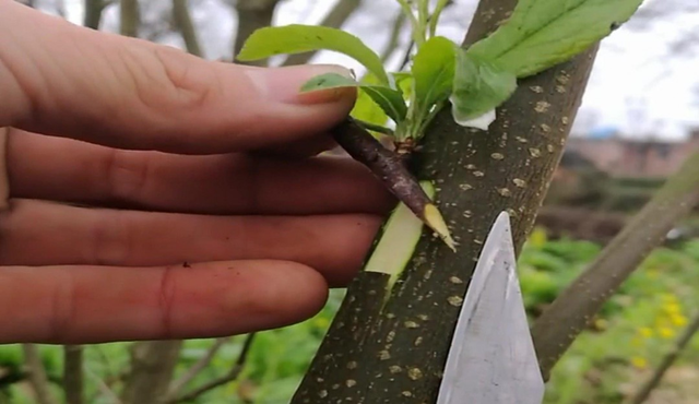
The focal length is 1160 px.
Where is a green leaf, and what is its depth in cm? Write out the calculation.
Position in the image: (310, 44)
Edges: (248, 37), (380, 58)
Apparent size = √((380 − 248)² + (58 − 37)²) = 134 px
Real size ≈ 3.6 cm
Distance = focal length × real size / apparent size = 1160 × 3.6 / 134 = 31.2 cm
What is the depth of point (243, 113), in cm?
33.4
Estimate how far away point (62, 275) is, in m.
0.389
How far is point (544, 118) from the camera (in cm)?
30.6
